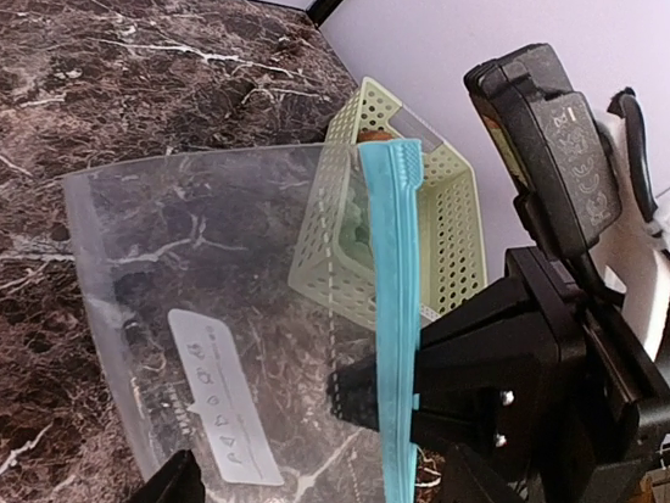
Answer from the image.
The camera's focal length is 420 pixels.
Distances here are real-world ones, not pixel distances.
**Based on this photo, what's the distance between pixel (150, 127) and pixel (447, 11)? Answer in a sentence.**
I'd say 0.518 m.

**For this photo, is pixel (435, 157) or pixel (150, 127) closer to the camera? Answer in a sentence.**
Pixel (150, 127) sits closer.

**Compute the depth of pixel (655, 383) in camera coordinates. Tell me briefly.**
Roughly 0.084 m.

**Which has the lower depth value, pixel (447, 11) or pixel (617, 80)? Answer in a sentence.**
That's pixel (617, 80).

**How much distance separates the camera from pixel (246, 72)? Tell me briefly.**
0.481 m.

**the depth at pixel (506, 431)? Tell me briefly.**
About 0.123 m from the camera.

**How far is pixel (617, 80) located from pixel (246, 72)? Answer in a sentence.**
My estimate is 0.513 m.

